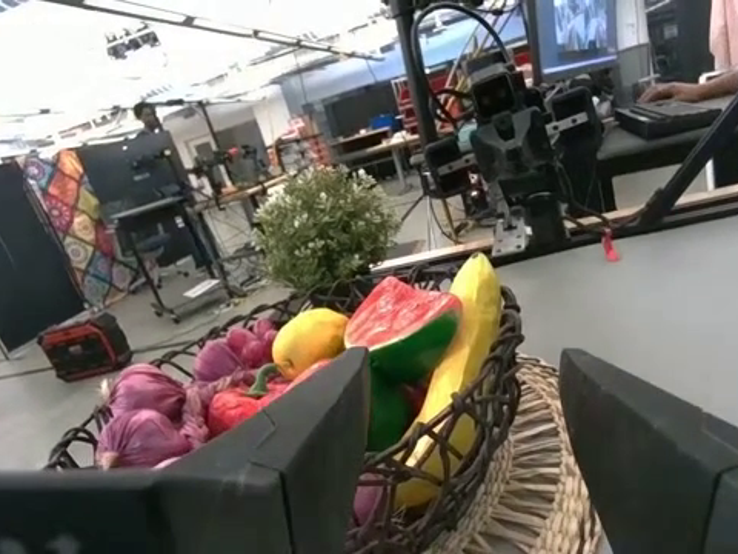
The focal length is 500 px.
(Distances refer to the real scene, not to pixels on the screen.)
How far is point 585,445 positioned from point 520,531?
0.188m

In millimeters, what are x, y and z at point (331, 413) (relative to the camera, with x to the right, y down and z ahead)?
(-5, 20, 75)

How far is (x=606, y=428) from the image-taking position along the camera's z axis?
79mm

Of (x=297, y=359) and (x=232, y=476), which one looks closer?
(x=232, y=476)

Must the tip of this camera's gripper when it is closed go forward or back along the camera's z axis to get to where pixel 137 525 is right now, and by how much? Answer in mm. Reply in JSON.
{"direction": "back", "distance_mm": 70}

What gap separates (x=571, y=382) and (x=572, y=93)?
2.145ft

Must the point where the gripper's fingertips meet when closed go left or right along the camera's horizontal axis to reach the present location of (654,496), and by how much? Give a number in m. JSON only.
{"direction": "right", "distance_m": 0.018}

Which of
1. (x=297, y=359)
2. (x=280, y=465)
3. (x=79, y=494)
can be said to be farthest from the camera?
(x=297, y=359)

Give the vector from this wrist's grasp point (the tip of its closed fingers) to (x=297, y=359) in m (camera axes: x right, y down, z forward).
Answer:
(-0.069, 0.036, 0.239)

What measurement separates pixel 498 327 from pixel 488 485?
91 millimetres

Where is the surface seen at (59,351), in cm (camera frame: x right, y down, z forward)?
(-195.9, 47.7, 336.4)

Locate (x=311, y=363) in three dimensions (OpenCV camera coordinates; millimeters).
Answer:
(-38, 59, 345)

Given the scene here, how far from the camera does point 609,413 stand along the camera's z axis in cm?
7.8

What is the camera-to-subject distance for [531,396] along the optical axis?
0.327 meters

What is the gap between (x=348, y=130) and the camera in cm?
469.5

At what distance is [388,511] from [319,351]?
134 millimetres

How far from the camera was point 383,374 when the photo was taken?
0.301m

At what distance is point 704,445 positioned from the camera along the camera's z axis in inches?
2.34

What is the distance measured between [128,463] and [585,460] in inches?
9.24

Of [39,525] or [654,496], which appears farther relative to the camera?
[654,496]

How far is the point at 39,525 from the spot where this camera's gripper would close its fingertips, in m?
0.083

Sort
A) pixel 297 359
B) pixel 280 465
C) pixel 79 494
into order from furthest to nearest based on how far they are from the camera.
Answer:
pixel 297 359, pixel 280 465, pixel 79 494

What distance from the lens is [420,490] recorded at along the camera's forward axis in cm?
24.3

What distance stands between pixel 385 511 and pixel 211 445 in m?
0.191

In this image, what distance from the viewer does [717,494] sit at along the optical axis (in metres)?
0.053

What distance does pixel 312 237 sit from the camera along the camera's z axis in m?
0.586
